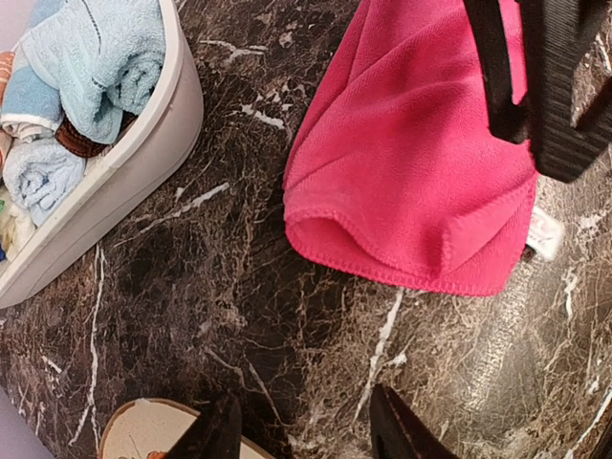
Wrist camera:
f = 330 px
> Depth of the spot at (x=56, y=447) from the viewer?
approx. 24.6 cm
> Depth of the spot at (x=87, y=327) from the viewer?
approx. 24.4 cm
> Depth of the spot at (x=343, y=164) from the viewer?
approx. 17.6 cm
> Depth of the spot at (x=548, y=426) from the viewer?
approx. 14.1 cm
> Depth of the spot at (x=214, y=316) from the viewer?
approx. 21.1 cm
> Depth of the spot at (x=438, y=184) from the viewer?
approx. 17.1 cm
